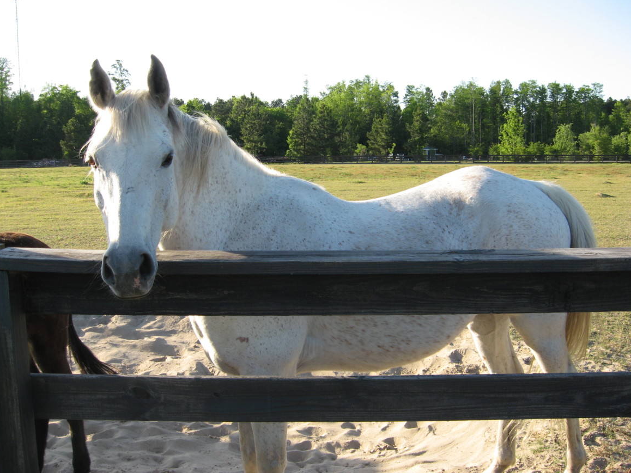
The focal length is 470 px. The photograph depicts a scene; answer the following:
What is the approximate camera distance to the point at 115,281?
1706 mm

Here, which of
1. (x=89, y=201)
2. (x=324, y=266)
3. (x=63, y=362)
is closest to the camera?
(x=324, y=266)

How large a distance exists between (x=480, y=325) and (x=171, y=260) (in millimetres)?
2566

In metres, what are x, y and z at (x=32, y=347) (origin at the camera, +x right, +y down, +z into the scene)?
(-1.86, 0.73, 3.10)

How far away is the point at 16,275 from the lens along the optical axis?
1.74 m

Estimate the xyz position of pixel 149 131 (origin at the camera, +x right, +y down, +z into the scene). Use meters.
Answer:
(-0.76, -0.48, 2.14)

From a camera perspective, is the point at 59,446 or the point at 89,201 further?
the point at 89,201

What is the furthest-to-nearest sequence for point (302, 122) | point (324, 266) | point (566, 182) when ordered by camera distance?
point (302, 122), point (566, 182), point (324, 266)

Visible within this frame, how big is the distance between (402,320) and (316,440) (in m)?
1.51

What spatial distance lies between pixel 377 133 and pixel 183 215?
74011mm

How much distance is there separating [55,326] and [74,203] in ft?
53.7

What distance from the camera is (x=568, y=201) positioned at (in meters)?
3.41

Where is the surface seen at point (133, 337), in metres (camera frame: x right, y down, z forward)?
(-2.09, 1.16, 5.40)

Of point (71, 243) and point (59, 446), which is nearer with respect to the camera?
point (59, 446)

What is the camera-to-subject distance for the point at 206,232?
266 centimetres

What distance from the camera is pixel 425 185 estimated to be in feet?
11.4

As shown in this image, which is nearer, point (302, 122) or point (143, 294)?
point (143, 294)

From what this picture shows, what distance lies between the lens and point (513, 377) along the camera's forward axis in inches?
68.4

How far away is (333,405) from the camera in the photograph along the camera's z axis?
1737 mm

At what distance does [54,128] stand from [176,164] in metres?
57.9

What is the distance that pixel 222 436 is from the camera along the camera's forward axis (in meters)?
3.78

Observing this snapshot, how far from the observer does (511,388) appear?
1.73 metres

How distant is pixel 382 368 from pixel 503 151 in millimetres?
78015
